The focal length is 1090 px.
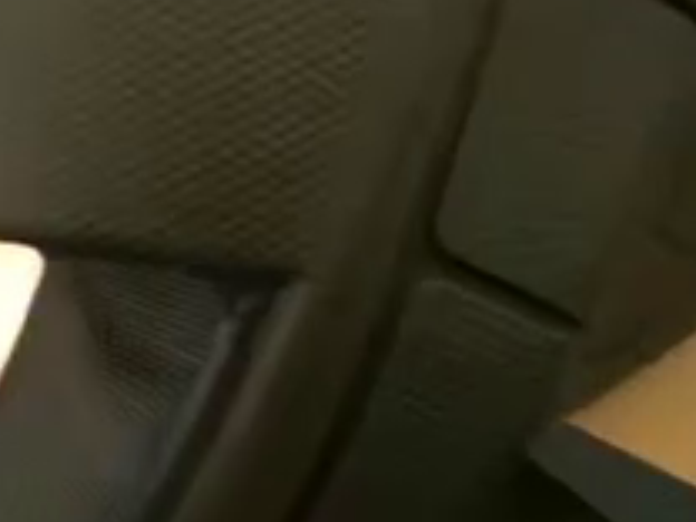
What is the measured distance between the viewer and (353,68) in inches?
2.77

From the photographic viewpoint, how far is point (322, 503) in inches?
3.22

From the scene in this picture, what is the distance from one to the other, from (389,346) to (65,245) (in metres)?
0.024

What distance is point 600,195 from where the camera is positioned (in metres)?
0.082

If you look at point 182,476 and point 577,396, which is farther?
point 577,396

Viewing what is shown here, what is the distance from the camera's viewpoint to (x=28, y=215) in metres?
0.071

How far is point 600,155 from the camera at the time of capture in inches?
3.18

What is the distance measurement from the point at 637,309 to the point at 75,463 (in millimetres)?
157

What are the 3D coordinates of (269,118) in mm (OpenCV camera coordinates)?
(-5, -9, 70)

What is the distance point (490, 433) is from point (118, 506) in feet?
0.093

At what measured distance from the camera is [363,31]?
0.070m

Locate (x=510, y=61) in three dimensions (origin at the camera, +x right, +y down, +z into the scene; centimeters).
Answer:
(1.0, -1.3, 7.5)

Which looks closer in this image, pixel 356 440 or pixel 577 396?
pixel 356 440

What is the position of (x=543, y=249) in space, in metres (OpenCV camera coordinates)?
(0.013, -0.001, 0.080)

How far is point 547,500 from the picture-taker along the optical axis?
8.5cm

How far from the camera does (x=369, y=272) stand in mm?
75

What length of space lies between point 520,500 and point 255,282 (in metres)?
0.029

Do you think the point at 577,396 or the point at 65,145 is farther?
the point at 577,396

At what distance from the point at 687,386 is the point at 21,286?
0.372 m

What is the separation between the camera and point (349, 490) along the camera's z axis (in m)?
0.082

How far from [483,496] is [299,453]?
16 mm
